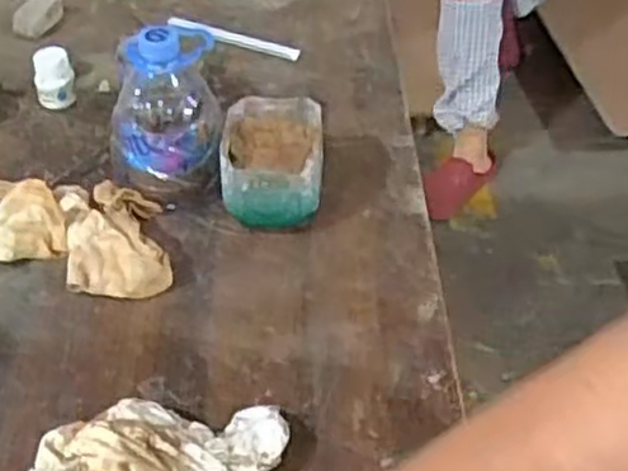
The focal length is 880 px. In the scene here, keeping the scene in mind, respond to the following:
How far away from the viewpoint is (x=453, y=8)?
167.3 cm

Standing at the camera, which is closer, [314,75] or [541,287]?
[314,75]

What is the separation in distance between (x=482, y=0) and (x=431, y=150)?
0.437 metres

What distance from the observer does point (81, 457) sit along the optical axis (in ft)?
1.622

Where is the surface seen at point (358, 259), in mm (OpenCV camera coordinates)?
(32, 18, 668)

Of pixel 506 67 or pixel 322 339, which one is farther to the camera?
pixel 506 67

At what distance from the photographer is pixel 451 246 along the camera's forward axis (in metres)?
1.745

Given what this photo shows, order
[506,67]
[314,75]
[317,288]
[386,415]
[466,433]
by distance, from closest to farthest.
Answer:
[466,433]
[386,415]
[317,288]
[314,75]
[506,67]

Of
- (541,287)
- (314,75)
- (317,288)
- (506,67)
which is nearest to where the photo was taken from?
(317,288)

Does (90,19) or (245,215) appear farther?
(90,19)

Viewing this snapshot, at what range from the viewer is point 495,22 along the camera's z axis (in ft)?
5.614

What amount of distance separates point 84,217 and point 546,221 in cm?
133.4

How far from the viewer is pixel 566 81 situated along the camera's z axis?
218.5 centimetres

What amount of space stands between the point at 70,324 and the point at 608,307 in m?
1.395

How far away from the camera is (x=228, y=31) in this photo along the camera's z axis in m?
0.915

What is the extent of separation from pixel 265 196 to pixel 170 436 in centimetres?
21.8

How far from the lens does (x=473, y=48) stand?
172.7cm

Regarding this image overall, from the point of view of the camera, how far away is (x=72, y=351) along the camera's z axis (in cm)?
59.7

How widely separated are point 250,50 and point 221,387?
43.4 cm

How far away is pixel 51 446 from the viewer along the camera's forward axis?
52.2 cm

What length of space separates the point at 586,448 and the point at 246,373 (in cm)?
27.1

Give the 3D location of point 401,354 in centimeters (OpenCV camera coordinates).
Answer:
(5.8, 8.1, 60.3)

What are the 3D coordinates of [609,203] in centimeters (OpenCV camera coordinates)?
(59.4, -6.0, 191.8)
